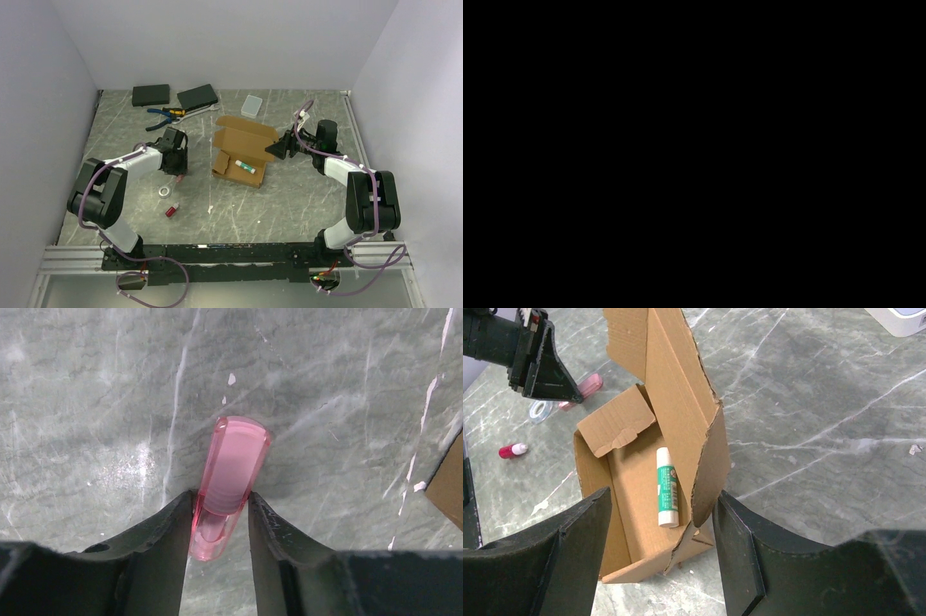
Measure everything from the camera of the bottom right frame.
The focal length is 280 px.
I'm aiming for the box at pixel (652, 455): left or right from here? Left, judging by the image.
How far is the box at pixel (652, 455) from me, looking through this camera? Somewhere near 325 mm.
